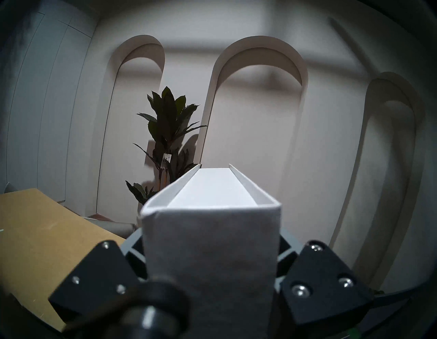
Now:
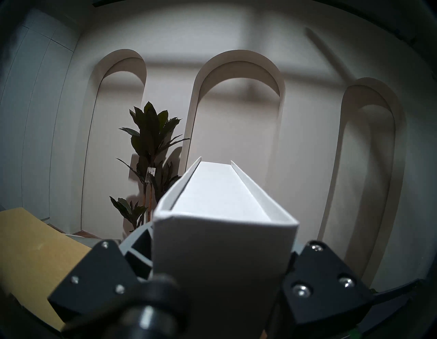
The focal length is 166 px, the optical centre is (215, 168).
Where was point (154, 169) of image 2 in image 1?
[169, 155]
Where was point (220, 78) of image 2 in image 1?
[240, 65]
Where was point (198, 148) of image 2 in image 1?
[214, 137]
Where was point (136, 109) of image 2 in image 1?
[154, 93]
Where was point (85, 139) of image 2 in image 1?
[103, 124]
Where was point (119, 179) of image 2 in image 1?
[135, 165]
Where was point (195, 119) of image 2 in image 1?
[213, 106]
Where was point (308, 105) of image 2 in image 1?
[332, 96]
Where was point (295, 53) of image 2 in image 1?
[319, 42]
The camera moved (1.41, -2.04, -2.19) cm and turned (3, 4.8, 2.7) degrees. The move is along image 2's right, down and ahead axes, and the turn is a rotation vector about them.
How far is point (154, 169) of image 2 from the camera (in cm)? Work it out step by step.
Match in image 1: (169, 155)
Lens distortion: small
With the camera's turn undone = (169, 155) rotated by (-3, -4.8, -2.7) degrees = (153, 166)
Parallax in y = 166 - 169 = -3 px, too small to triangulate
Estimated depth ≈ 135.0 cm
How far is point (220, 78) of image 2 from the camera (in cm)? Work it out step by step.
Match in image 1: (240, 65)
Lens distortion: too large to triangulate
Estimated depth ≈ 160.3 cm
